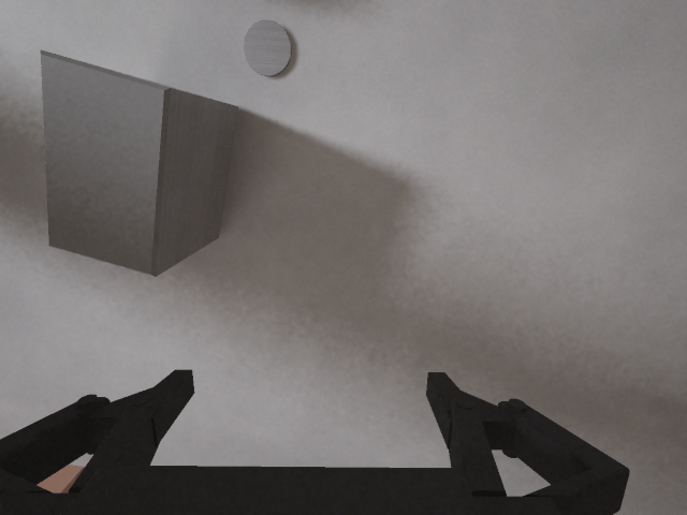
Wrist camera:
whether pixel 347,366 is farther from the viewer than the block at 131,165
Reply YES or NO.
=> YES.
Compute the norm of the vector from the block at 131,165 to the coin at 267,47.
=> It comes to 84mm.
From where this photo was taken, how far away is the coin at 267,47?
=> It's roughly 151mm from the lens.
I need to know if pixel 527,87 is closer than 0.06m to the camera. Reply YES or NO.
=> NO.
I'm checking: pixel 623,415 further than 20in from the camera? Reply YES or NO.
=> NO.
